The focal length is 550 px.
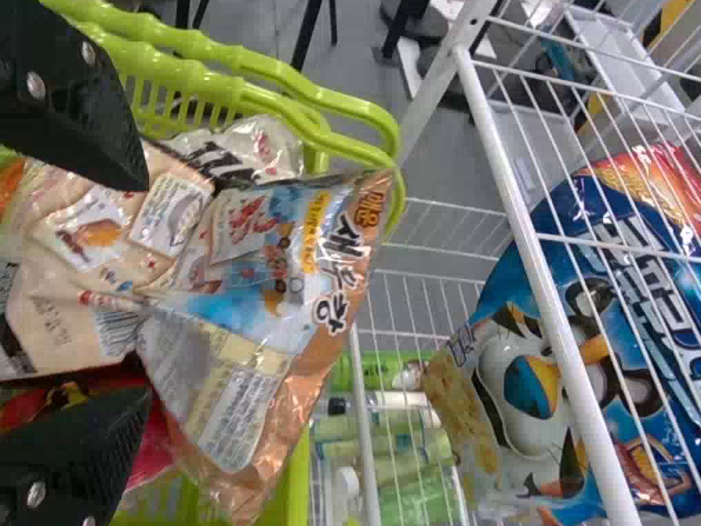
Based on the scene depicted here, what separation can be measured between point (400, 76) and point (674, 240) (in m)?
1.881

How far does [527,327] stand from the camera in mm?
458

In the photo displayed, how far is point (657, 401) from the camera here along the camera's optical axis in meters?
0.368

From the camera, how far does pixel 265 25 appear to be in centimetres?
202.5

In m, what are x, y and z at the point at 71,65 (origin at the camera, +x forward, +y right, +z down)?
(0.124, -0.063, -0.045)

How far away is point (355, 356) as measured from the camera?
0.544 m

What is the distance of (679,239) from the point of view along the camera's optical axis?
40.0 cm

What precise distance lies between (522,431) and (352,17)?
2.165 metres

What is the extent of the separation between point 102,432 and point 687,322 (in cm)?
38.1

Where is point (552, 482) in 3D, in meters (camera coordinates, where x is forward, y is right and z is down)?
(0.415, 0.157, 0.172)

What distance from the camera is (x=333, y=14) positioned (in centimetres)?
204.5

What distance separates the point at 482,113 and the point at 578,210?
13.2 cm

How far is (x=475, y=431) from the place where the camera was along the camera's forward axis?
47.7 centimetres

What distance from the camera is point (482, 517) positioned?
0.486 meters

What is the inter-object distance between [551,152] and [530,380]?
5.628 feet

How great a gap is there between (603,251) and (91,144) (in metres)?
0.385

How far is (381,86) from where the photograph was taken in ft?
6.775

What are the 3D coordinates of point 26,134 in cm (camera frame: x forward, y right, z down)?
(12.5, -7.5, -3.0)

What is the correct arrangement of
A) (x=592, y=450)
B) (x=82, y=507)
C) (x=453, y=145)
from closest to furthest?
(x=82, y=507)
(x=592, y=450)
(x=453, y=145)

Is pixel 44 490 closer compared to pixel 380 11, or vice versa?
pixel 44 490

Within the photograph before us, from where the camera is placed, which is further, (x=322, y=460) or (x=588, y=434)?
(x=322, y=460)

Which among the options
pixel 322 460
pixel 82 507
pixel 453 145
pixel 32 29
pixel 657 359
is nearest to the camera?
pixel 32 29

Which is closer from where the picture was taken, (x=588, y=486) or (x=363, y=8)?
(x=588, y=486)
